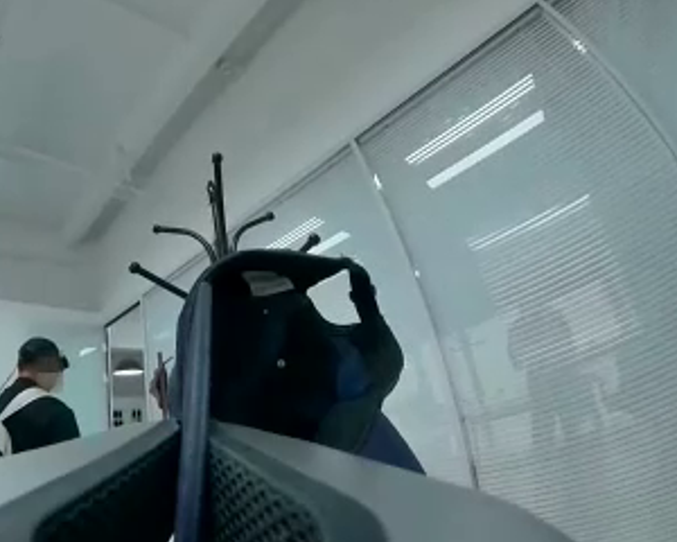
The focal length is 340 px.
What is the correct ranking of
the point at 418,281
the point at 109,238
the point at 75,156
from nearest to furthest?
1. the point at 418,281
2. the point at 75,156
3. the point at 109,238

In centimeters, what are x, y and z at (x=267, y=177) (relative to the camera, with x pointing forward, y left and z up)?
(195.2, 39.3, 55.2)

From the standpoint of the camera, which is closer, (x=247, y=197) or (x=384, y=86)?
(x=384, y=86)

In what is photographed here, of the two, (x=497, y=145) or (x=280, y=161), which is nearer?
(x=497, y=145)

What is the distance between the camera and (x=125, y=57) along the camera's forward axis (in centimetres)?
163.8

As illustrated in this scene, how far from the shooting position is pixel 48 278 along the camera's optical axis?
2.427 meters

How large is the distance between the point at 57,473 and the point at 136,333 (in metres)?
3.052

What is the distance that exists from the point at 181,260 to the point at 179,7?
1716 millimetres

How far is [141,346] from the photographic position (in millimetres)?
2535

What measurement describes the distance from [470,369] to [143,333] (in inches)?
93.99

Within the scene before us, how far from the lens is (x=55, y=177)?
6.744ft

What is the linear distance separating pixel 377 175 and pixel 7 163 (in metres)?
2.652

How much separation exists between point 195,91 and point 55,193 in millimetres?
1559

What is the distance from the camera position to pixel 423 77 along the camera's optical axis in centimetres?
151.1

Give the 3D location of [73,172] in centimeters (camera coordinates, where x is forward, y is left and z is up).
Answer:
(211.5, 207.3, 83.3)

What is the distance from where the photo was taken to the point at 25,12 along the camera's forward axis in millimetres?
1048

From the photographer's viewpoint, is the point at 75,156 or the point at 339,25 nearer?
the point at 339,25

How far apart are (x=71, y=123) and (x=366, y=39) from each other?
80.30 inches

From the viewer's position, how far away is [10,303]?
2.040 m

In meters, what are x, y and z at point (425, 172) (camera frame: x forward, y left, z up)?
(1.501, -0.378, 0.405)

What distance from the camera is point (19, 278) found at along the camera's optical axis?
2169 mm

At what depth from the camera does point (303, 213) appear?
1.814 meters

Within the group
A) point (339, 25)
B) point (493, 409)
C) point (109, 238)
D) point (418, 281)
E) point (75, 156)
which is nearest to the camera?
point (493, 409)
